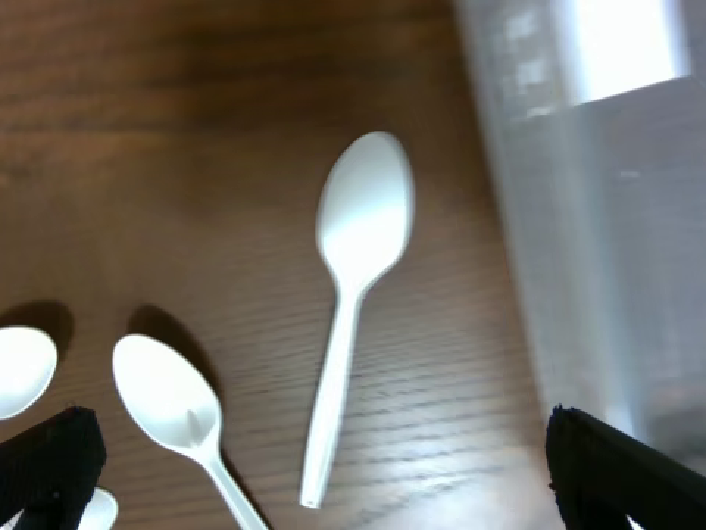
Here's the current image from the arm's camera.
Q1. Estimate how far from the lens the surface at [153, 345] is. Use centimeters.
A1. Roughly 19.6 cm.

Q2. what is distance of the surface at [277, 507] to the camera
Use centimeters.
A2. The depth is 22.1 cm.

Q3. If you stretched a string from the surface at [277, 507] straight to the surface at [253, 239], how long would it be, in centimeters?
A3. roughly 12.6 cm

Q4. What's the camera's distance to the surface at [186, 124], in centimeters?
A4. Depth: 19.9 cm.

